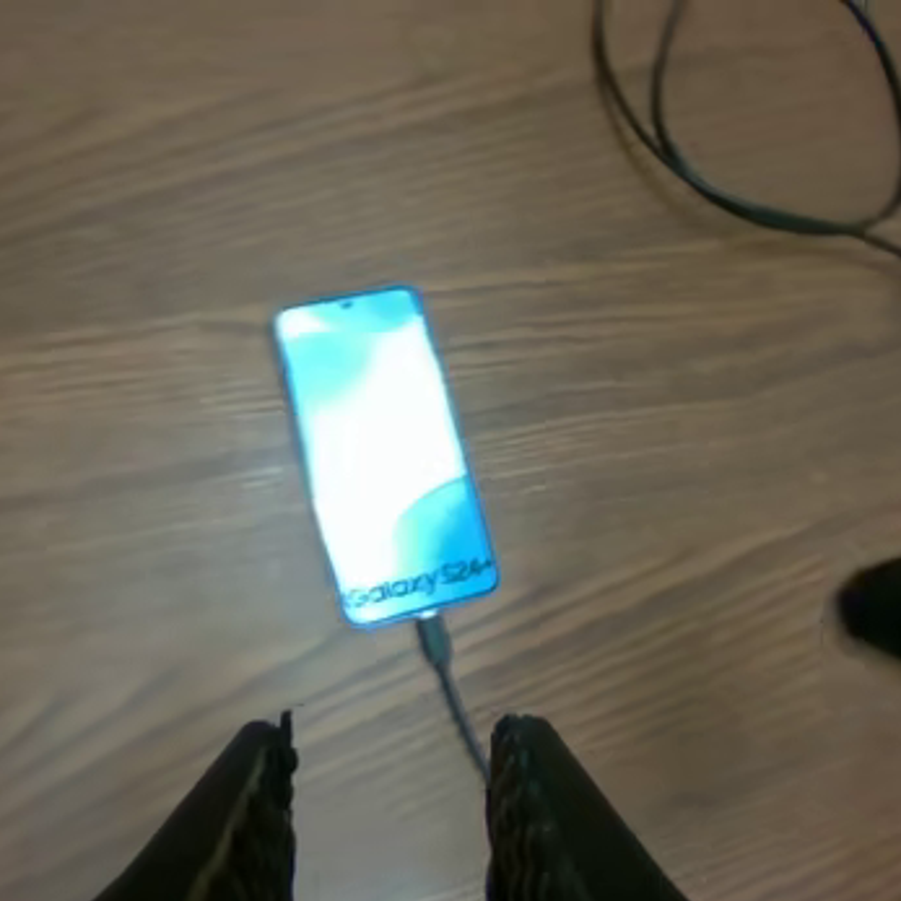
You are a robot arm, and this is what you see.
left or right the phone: Right
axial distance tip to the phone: 28.4cm
